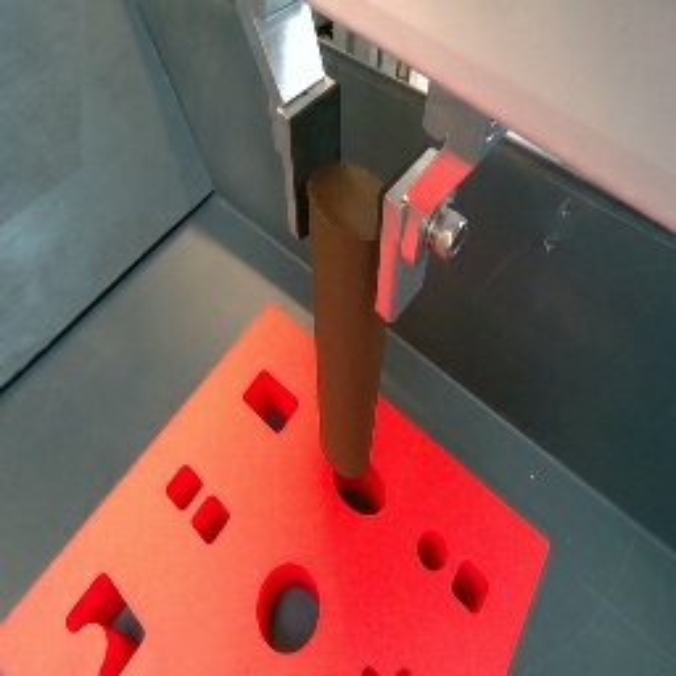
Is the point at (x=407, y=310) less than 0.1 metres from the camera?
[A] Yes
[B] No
B
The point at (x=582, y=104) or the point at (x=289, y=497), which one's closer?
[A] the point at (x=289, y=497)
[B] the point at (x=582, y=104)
B
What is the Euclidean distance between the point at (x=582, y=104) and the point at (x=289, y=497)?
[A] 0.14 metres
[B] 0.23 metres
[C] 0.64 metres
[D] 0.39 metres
B
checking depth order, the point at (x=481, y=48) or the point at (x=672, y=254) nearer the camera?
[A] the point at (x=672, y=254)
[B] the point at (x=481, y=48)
B
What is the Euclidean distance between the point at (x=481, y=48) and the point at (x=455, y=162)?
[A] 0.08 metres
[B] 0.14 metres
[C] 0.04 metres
C
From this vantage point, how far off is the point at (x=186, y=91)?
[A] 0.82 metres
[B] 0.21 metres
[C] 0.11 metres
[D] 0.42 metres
D
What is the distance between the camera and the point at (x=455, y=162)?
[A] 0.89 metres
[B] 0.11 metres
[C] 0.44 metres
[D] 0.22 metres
B
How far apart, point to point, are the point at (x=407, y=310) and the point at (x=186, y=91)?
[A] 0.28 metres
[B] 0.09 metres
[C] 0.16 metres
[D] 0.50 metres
A
